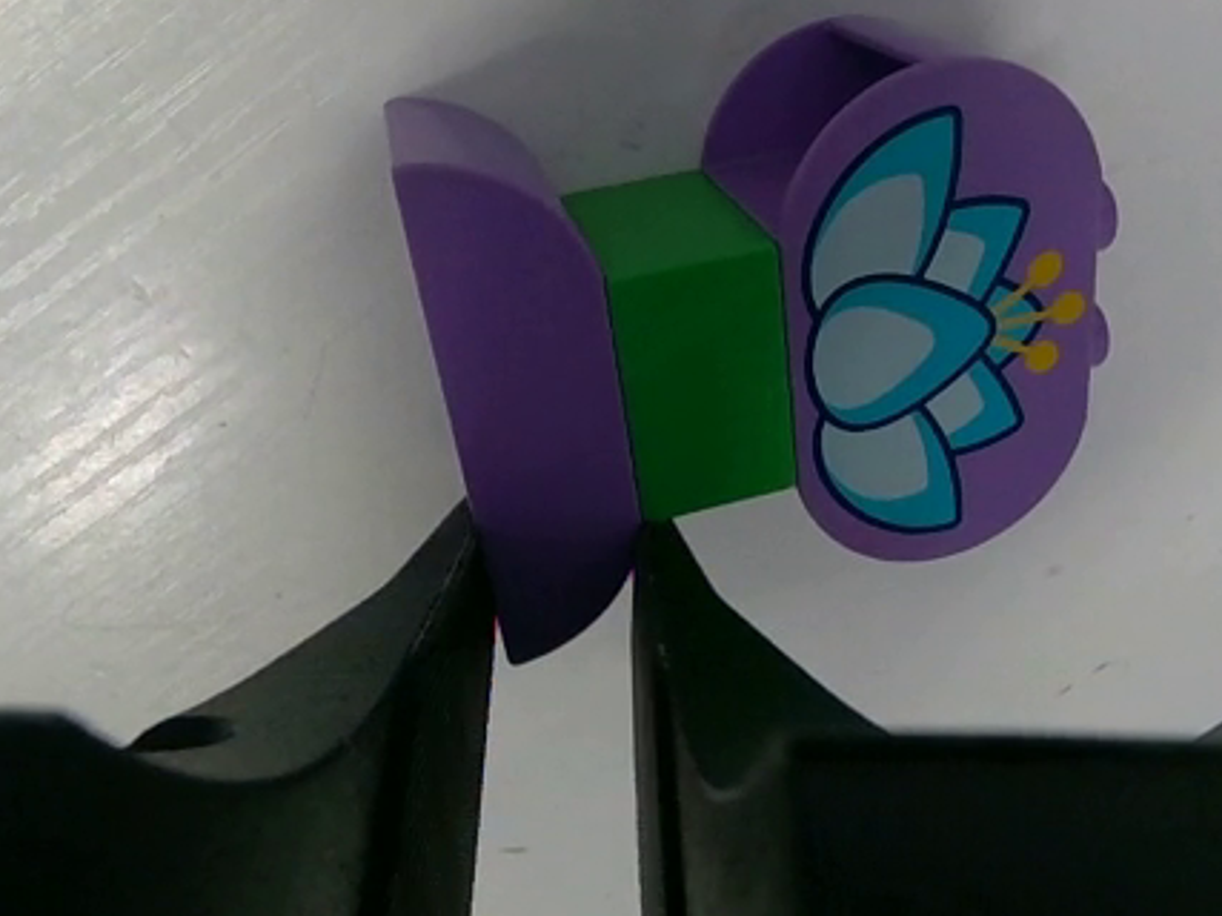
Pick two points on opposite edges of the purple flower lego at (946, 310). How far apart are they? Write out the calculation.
Physical size ≈ 6.6 cm
Opposite edges: (863, 23), (1009, 529)
Size in pixels = sqrt((1009 - 863)^2 + (529 - 23)^2) = 527 px
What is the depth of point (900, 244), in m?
0.12
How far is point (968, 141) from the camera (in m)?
0.12
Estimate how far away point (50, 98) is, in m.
0.13
